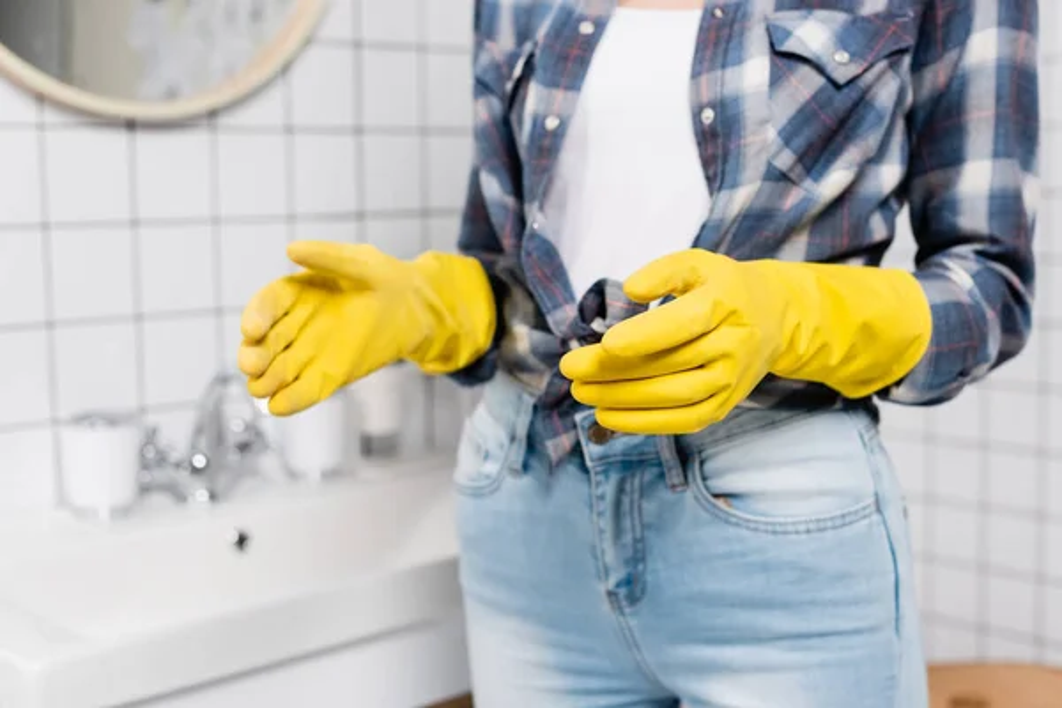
Can you measure the yellow rubber glove at <746, 338> to the white t-shirt at <629, 151> in m? Format: JSON
Answer: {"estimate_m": 0.34}
Depth reading at the white t-shirt in m? Format: JSON
Answer: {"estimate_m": 1.72}
